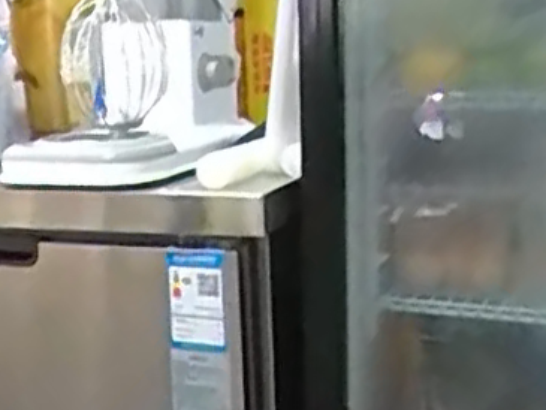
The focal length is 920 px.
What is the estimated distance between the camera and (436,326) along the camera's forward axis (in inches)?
81.83

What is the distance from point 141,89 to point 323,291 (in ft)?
1.222

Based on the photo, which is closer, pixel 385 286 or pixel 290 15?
pixel 290 15

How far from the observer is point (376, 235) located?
4.354 feet

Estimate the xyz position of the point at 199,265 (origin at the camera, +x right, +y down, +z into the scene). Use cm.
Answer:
(-8.7, 7.2, 109.0)

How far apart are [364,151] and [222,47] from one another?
29.8 cm

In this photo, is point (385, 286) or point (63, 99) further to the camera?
point (63, 99)

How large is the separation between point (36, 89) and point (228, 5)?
29.20 inches

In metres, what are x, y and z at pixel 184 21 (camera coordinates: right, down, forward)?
(-0.133, -0.277, 1.379)

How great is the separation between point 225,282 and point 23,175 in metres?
0.296

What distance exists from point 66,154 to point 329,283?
14.60 inches

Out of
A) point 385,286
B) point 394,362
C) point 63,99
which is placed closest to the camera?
point 385,286

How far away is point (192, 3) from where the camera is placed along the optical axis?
1393 mm

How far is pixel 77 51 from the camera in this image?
1.185 meters

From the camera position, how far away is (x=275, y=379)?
3.822ft

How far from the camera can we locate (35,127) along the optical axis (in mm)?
2081

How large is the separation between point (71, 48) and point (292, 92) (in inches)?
11.82

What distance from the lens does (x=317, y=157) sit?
44.83 inches

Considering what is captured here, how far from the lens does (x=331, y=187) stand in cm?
114.3

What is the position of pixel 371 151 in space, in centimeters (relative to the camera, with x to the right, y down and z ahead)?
(14.1, -7.6, 132.8)

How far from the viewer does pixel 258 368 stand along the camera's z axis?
1164 millimetres

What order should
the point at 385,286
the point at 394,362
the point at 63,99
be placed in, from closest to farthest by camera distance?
1. the point at 385,286
2. the point at 394,362
3. the point at 63,99
